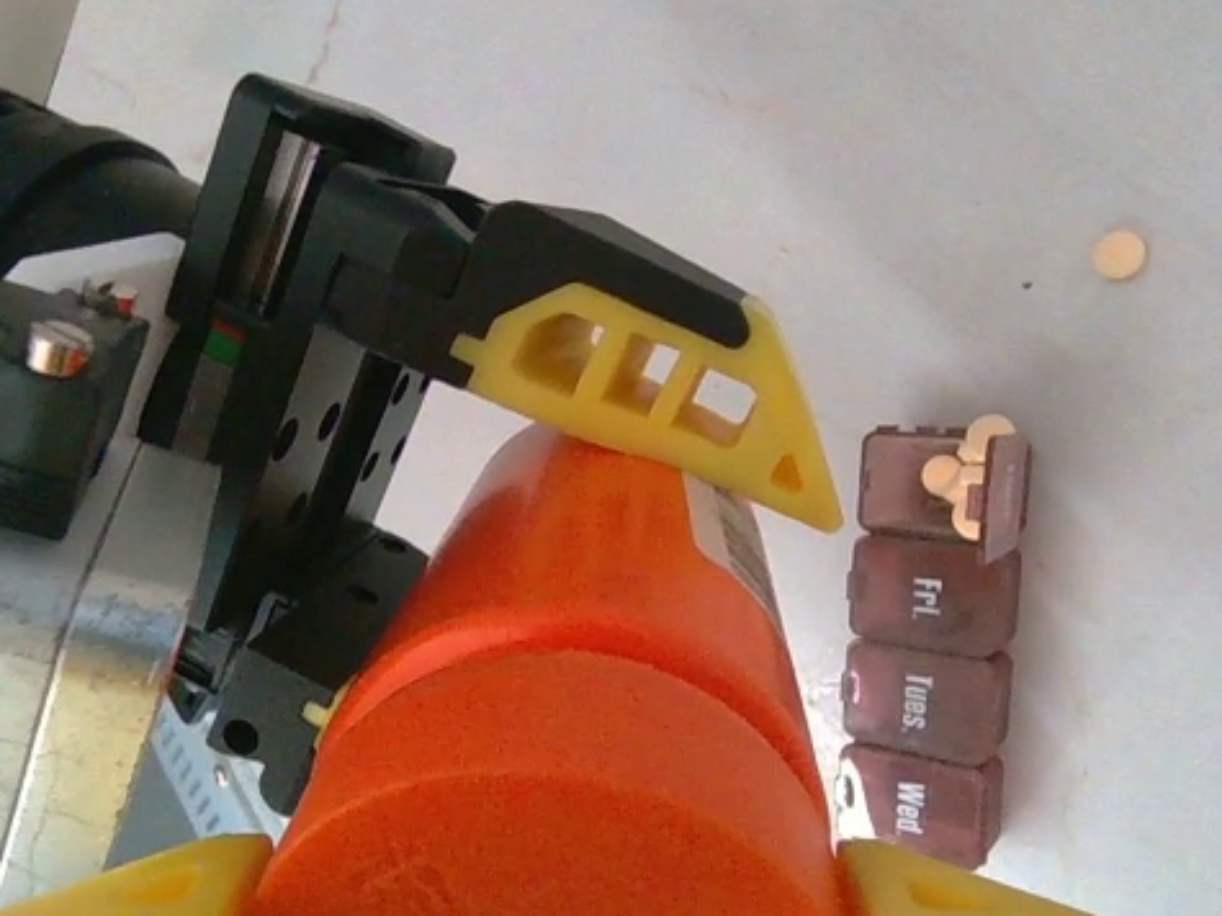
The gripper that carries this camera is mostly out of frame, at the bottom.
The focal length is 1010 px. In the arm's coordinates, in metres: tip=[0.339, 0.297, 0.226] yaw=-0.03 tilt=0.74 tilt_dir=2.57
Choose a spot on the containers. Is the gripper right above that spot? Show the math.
Containers: at (932, 657)
Going straight down, the gripper lands at: (554, 889)
Gap right in the picture ≈ -0.024 m (measured parallel to the ground, though from here the point appears right of the landing spot)
Gap up in the picture ≈ -0.016 m (measured parallel to the ground, though from here the point appears above the landing spot)
Picture right, in the arm's axes = (cos(yaw), sin(yaw)) = (cos(-0.03), sin(-0.03)) = (1.000, -0.030)
Picture up, in the arm's axes = (-sin(yaw), cos(yaw)) = (0.030, 1.000)
Move = gap right · picture right + gap up · picture up = -0.024 · (1.000, -0.030) + (-0.016) · (0.030, 1.000) = (-0.024, -0.015) m
Goal = tip + move = (0.339, 0.297) + (-0.024, -0.015) = (0.315, 0.282) m
Distance to move = √((-0.024)² + (-0.015)²) = 0.028 m
Lined up (within 0.02 m)? 0.028 ≥ 0.02, so no
